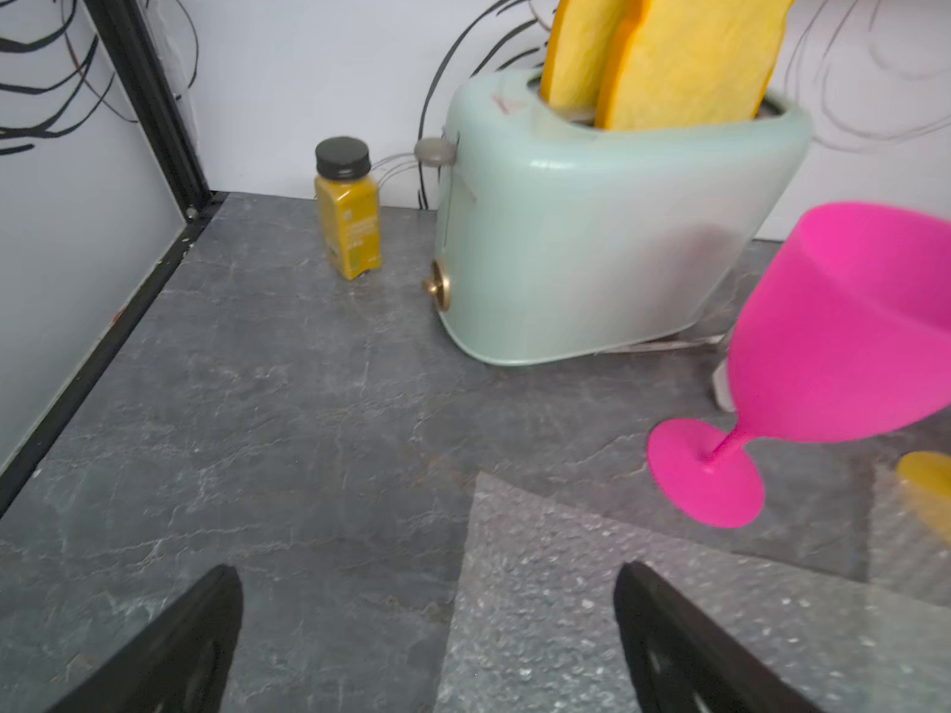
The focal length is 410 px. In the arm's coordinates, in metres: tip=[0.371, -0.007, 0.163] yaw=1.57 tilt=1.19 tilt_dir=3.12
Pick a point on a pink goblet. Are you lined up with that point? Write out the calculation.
Pink goblet: pixel (874, 328)
Going straight down, the gripper lands at: (411, 662)
Error right in the picture ≈ 0.171 m
Error up in the picture ≈ 0.082 m
Picture right, in the arm's axes = (cos(yaw), sin(yaw)) = (cos(1.57), sin(1.57)) = (0.001, 1.000)
Picture up, in the arm's axes = (-sin(yaw), cos(yaw)) = (-1.000, 0.001)
Move = error right * picture right + error up * picture up = 0.171 * (0.001, 1.000) + 0.082 * (-1.000, 0.001) = (-0.082, 0.171) m
New position = tip + move = (0.371, -0.007) + (-0.082, 0.171) = (0.289, 0.164) m
Distance to move = sqrt((-0.082)^2 + 0.171^2) = 0.190 m
Lined up (within 0.02 m)? 0.190 >= 0.02, so no
